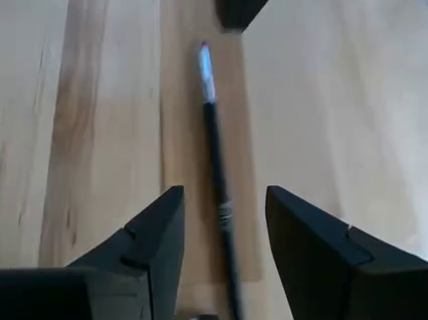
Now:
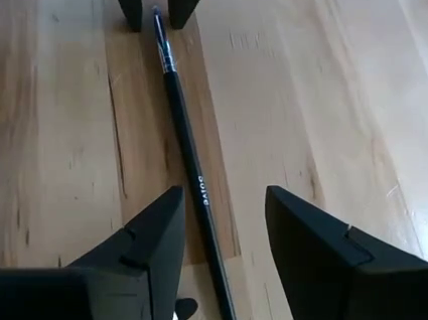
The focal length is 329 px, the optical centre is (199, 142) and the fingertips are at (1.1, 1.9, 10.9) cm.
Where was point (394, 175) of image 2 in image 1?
[416, 225]
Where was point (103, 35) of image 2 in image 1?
[158, 64]
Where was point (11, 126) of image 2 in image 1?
[70, 136]
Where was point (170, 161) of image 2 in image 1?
[204, 187]
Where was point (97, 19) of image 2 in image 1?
[154, 48]
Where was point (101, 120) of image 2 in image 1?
[149, 140]
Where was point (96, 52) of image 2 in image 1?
[151, 78]
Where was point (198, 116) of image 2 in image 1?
[235, 150]
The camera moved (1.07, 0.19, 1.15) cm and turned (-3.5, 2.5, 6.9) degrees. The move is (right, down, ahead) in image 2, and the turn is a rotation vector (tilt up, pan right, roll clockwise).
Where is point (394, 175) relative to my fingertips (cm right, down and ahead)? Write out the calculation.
Same point in image 1: (416, 225)
Lens distortion: small
Corrected for the turn = (416, 225) rotated by (3.5, -2.5, -6.9) degrees = (401, 177)
Disparity in x = 401 - 394 = 7 px, too small to triangulate
Depth: about 15.8 cm
Right of the camera = (x - centre x) * depth / focal length = (394 - 199) * 15.8 / 329 = 9.4 cm
Down from the camera = (y - centre y) * depth / focal length = (175 - 142) * 15.8 / 329 = 1.6 cm
Offset = (right, down, depth) - fingertips = (9.4, 1.6, 15.8) - (1.1, 1.9, 10.9) = (8.3, -0.3, 4.9) cm
Would closing now pinch that exact spot? no
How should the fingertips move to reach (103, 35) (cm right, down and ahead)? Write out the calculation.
Same point in image 1: (158, 64)
Lens distortion: small
Corrected for the turn = (158, 64) rotated by (3.5, -2.5, -6.9) degrees = (132, 48)
Disparity in x = 132 - 103 = 29 px
Pixels from centre = 132 - 199 = -67 px
Depth = (focal length * move right - pixels from centre * move ahead) / disparity = (329 * 1.07 - (-67) * 1.15) / 29 = (352.03 - (-77.05)) / 29 = 429.08 / 29 = 14.8 cm
Right of the camera = (x - centre x) * depth / focal length = (103 - 199) * 14.8 / 329 = -4.3 cm
Down from the camera = (y - centre y) * depth / focal length = (35 - 142) * 14.8 / 329 = -4.8 cm
Offset = (right, down, depth) - fingertips = (-4.3, -4.8, 14.8) - (1.1, 1.9, 10.9) = (-5.4, -6.7, 3.9) cm
Would closing now pinch that exact spot? no
